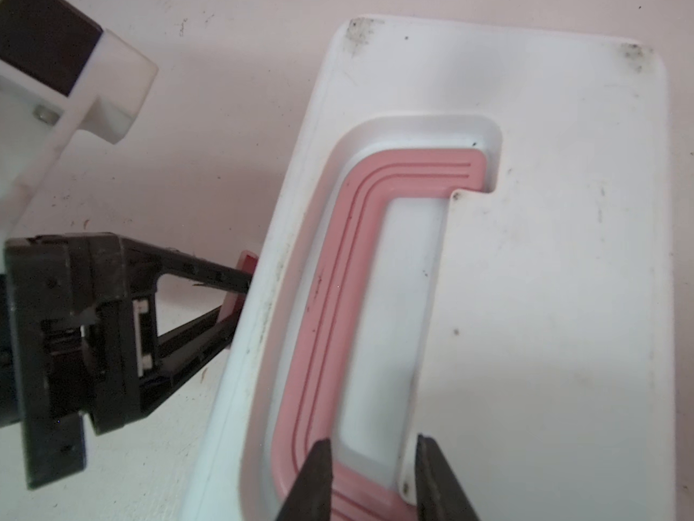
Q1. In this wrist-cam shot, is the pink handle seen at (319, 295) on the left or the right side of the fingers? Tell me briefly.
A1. My answer: left.

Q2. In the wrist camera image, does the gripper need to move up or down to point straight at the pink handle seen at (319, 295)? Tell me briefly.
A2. Up, in its own frame.

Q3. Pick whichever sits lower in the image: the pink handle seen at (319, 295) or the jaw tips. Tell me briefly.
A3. In the image, the jaw tips appear lower than the pink handle seen at (319, 295).

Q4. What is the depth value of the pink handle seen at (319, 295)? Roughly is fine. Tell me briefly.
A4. 14 centimetres, roughly.

